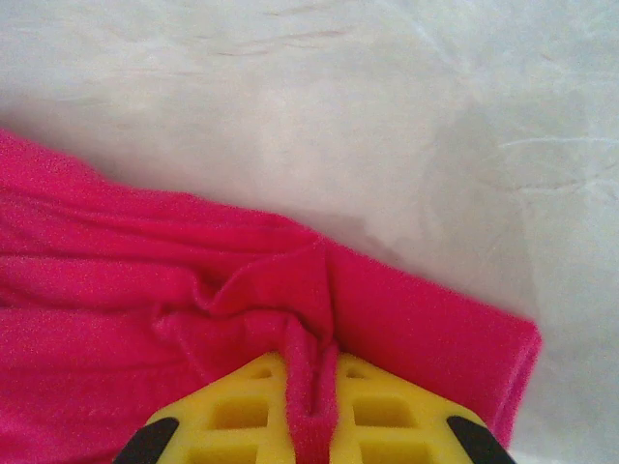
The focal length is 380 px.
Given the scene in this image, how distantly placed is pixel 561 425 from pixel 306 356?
0.059 meters

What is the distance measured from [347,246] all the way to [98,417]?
0.280ft

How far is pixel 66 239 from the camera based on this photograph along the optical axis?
0.111 meters

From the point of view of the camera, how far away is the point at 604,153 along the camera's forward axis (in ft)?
0.235

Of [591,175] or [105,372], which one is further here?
[105,372]

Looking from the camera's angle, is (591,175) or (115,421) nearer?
(591,175)

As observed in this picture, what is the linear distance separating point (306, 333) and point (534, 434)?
57 mm

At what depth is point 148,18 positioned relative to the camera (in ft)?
0.362

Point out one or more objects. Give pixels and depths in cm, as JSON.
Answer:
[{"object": "red t-shirt", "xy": [117, 291], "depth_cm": 10.6}]

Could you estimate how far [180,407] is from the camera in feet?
0.220

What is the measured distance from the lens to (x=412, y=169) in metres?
0.087

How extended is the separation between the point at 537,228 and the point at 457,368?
34 mm

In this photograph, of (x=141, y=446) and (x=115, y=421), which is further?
(x=115, y=421)

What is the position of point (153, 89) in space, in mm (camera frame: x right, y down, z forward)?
(-46, -44, 114)

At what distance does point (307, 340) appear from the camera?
0.085 m

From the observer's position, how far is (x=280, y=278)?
91mm

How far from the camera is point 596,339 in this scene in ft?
0.254

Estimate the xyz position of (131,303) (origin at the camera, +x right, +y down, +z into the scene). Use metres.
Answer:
(-0.049, 0.020, 0.107)
